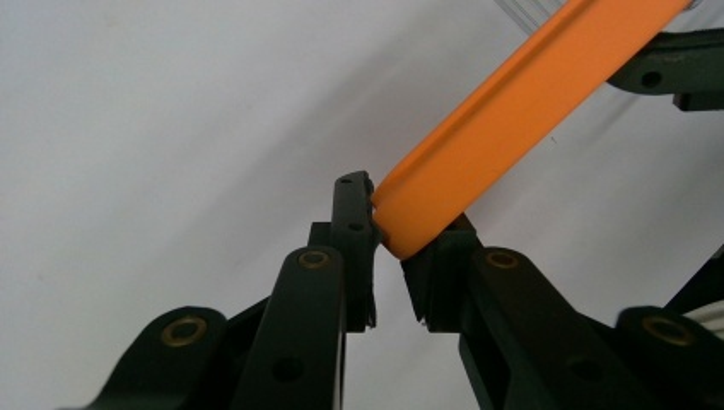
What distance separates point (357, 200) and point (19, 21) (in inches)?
9.97

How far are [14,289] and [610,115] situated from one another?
37.0 centimetres

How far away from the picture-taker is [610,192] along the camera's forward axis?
230 mm

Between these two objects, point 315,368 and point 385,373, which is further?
point 385,373

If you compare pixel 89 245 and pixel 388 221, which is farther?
pixel 89 245

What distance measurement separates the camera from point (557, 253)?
0.23 metres

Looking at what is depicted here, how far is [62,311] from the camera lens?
21.0 cm

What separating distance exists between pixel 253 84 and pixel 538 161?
180mm

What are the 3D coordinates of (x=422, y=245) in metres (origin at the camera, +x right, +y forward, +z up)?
(0.015, 0.091, -0.010)

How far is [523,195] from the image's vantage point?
227 millimetres

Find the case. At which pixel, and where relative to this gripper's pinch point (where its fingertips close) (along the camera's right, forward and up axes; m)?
(502, 111), offset (0.021, -0.031, 0.022)

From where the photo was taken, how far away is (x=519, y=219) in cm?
22.6

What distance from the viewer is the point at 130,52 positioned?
0.22 m

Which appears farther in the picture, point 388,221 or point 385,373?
point 385,373

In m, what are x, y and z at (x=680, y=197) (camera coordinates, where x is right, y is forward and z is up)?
(0.201, 0.232, 0.005)

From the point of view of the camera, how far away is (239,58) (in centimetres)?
22.1

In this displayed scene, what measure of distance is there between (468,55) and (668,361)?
0.691 feet

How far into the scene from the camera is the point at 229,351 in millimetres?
62
